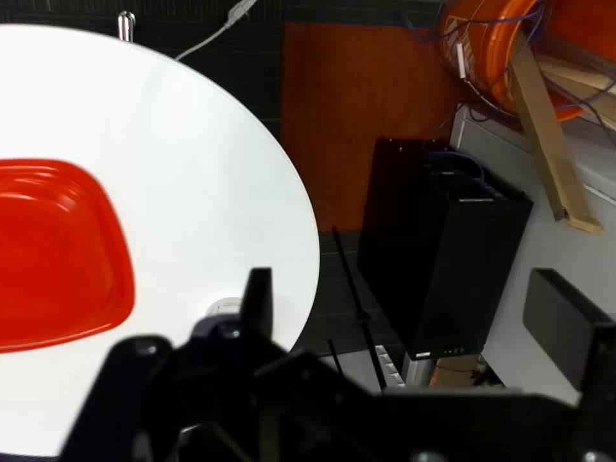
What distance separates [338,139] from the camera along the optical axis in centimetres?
138.9

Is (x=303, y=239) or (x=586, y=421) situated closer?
(x=586, y=421)

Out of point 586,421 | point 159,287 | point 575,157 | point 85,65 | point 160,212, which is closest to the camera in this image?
point 586,421

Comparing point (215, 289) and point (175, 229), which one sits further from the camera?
point (215, 289)

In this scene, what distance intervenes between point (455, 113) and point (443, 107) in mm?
45

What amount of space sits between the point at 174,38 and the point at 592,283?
1.09 metres

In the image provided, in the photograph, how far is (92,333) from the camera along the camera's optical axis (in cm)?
61.6

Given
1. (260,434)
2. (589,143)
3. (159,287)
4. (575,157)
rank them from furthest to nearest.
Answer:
(589,143), (575,157), (159,287), (260,434)

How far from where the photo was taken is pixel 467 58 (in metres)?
1.12

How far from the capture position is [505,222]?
1105mm

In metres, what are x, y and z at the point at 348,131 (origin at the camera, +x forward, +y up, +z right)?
(1.385, 0.292, 0.118)

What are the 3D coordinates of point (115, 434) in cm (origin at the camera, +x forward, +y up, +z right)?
(8.3, -3.6, -3.4)

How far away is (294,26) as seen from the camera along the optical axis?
1204mm

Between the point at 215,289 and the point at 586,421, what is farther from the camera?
the point at 215,289

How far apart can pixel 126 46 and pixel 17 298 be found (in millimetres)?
321

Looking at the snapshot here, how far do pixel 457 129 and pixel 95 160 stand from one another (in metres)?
1.13

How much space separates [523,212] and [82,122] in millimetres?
958

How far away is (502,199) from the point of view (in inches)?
42.05

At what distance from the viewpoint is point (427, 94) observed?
1.37 m

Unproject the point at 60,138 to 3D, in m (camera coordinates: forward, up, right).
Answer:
(0.494, 0.097, -0.259)

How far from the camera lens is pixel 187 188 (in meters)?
0.56

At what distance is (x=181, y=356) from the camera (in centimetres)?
11.3

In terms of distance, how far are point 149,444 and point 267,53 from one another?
1247mm
